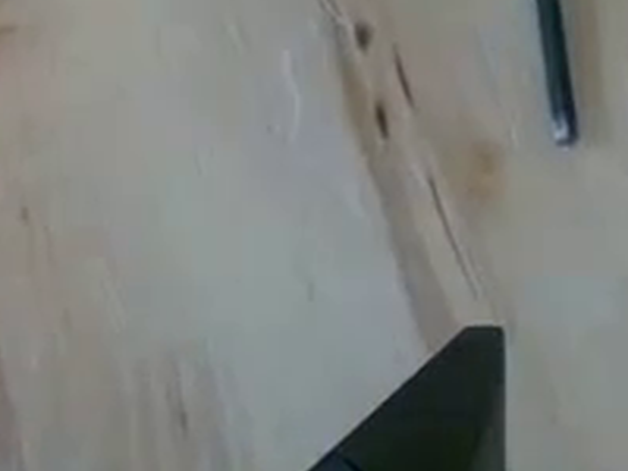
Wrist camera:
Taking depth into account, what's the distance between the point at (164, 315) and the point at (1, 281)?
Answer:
In the real scene, the point at (164, 315) and the point at (1, 281) are separated by 3.7 centimetres, point to point.
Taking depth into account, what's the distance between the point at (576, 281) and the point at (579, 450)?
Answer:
In the real scene, the point at (576, 281) and the point at (579, 450) are separated by 3.3 centimetres, point to point.
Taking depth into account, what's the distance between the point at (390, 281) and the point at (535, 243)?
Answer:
In the real scene, the point at (390, 281) and the point at (535, 243) are separated by 3.0 centimetres, point to point.
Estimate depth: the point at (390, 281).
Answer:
The distance between the lens and the point at (390, 281) is 20.5 centimetres.
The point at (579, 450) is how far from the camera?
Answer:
The distance between the lens and the point at (579, 450) is 18.5 centimetres.
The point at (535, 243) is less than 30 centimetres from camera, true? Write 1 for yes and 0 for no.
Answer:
1
